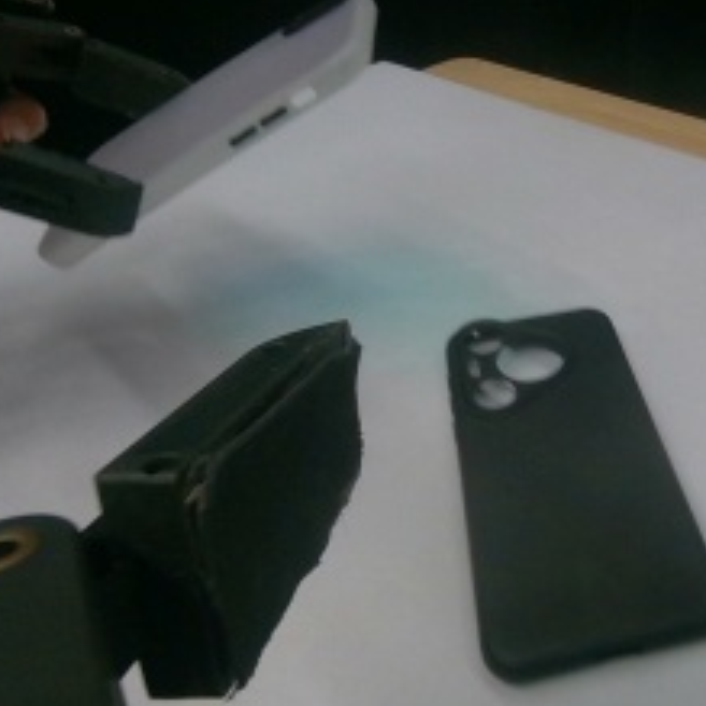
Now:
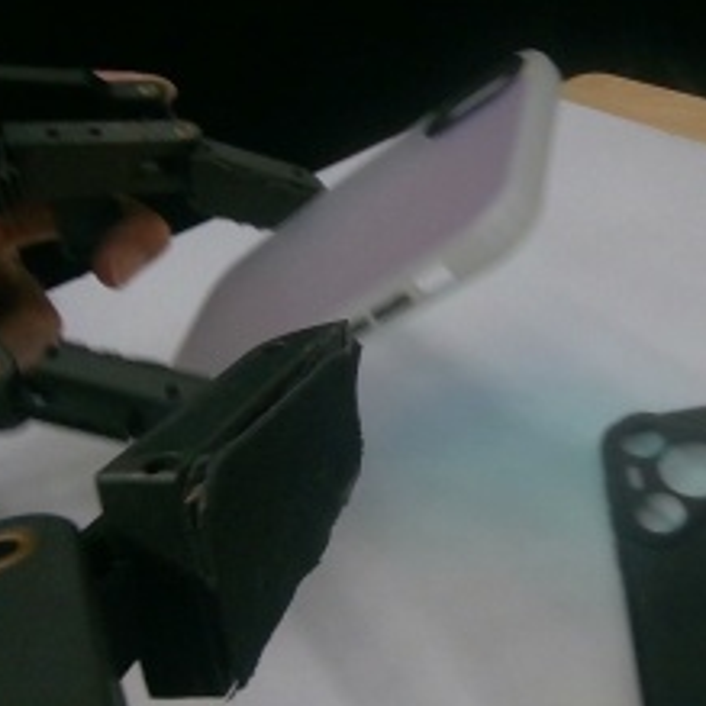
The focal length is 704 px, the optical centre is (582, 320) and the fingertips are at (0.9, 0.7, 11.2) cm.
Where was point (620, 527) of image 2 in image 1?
[457, 406]
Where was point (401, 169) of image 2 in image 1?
[261, 59]
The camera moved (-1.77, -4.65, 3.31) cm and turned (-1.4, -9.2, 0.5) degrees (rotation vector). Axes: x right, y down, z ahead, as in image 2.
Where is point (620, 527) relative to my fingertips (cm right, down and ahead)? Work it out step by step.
Same point in image 1: (457, 406)
Lens distortion: small
Without the rotation = (457, 406) rotated by (1.4, 9.2, -0.5) degrees = (572, 388)
Disparity in y = 388 − 527 = -139 px
Pixels from centre = 388 − 320 = 68 px
Depth = (focal length × move down − pixels from centre × move ahead) / disparity = (704 × (-4.65) − 68 × 3.31) / (-139) = (-3273.6 − 225.08) / (-139) = -3498.68 / (-139) = 25.2 cm
Right of the camera = (x − centre x) × depth / focal length = (620 − 582) × 25.2 / 704 = 1.4 cm
Down from the camera = (y − centre y) × depth / focal length = (527 − 320) × 25.2 / 704 = 7.4 cm
From the fingertips = (right, down, depth) − fingertips = (1.4, 7.4, 25.2) − (0.9, 0.7, 11.2) = (0.5, 6.7, 14.0) cm
Between the fingers? no
